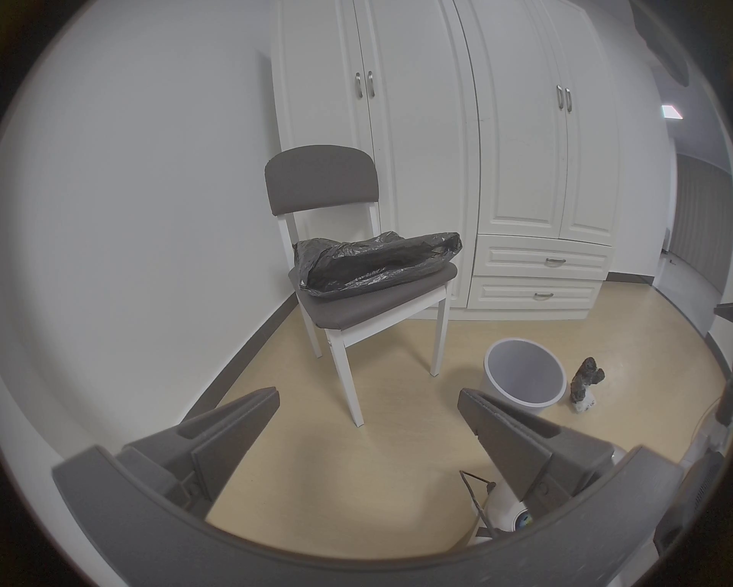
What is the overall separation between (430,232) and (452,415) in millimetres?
684

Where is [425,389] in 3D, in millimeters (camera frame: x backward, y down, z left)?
(-654, 339, -213)

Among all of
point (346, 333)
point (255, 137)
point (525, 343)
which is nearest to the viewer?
point (346, 333)

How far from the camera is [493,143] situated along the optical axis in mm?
535

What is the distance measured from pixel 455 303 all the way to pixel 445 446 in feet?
2.06

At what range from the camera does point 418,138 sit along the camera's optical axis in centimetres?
59.5

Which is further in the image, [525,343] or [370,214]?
[370,214]

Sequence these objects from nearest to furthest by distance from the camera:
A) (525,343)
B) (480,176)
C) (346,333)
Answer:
(346,333)
(525,343)
(480,176)

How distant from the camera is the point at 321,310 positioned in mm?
357

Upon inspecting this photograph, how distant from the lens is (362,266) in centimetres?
37.4

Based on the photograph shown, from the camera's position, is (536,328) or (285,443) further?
(536,328)

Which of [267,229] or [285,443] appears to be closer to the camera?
[285,443]

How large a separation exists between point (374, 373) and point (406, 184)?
2.440 feet

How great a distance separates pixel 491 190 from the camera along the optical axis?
2.054ft

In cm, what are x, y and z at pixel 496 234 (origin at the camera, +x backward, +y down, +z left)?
(-70.2, -24.8, -53.4)

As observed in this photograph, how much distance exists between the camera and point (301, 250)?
51.3 centimetres

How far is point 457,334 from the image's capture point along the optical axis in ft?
2.88

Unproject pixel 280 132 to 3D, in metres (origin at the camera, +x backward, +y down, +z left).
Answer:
(-0.661, -0.694, 0.367)

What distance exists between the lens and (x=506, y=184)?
599 mm

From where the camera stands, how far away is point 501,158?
1.824ft

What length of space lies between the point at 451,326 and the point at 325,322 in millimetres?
779

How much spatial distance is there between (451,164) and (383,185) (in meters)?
0.27

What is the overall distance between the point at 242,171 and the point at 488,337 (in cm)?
139.6
